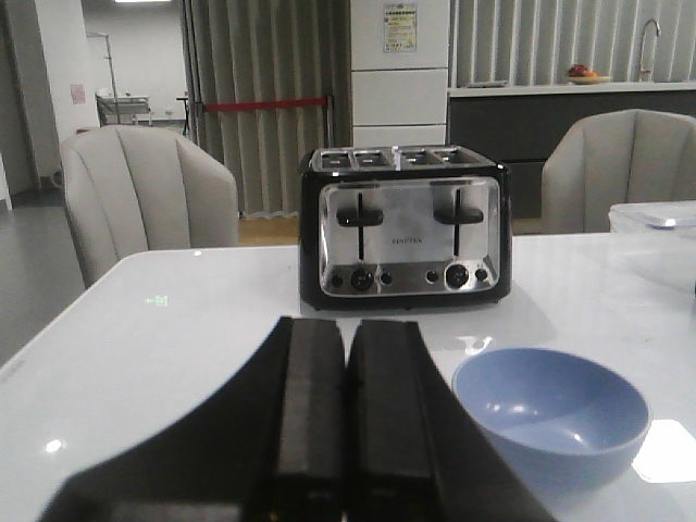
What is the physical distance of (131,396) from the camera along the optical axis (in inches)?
19.46

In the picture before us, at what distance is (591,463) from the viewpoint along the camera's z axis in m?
0.329

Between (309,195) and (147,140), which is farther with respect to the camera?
(147,140)

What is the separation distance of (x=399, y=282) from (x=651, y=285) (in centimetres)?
35.3

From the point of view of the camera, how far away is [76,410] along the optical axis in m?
0.476

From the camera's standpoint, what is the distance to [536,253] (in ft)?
2.818

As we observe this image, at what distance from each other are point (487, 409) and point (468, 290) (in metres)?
0.223

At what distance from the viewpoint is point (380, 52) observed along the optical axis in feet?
10.582

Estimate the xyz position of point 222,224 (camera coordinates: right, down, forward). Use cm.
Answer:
(-39.2, -3.8, 165.3)

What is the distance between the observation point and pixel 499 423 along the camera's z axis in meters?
0.432

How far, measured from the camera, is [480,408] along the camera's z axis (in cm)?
42.8

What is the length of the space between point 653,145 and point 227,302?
4.780ft

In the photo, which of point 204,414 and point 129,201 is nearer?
point 204,414

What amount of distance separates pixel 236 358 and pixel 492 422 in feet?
0.869

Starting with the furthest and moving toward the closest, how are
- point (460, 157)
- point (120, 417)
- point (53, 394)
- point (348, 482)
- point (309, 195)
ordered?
point (460, 157) > point (309, 195) > point (53, 394) > point (120, 417) > point (348, 482)

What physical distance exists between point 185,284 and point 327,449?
0.731 metres

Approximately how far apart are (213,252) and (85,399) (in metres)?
0.435

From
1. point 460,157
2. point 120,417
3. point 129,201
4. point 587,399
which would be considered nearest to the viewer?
point 587,399

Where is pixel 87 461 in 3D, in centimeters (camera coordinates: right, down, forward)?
(-20.0, 17.2, 41.1)

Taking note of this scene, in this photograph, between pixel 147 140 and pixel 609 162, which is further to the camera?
pixel 609 162

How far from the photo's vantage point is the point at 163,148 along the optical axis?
1583 mm

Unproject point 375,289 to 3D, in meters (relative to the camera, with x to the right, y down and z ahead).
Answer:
(0.032, 0.064, 0.639)

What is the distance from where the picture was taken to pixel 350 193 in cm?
61.5
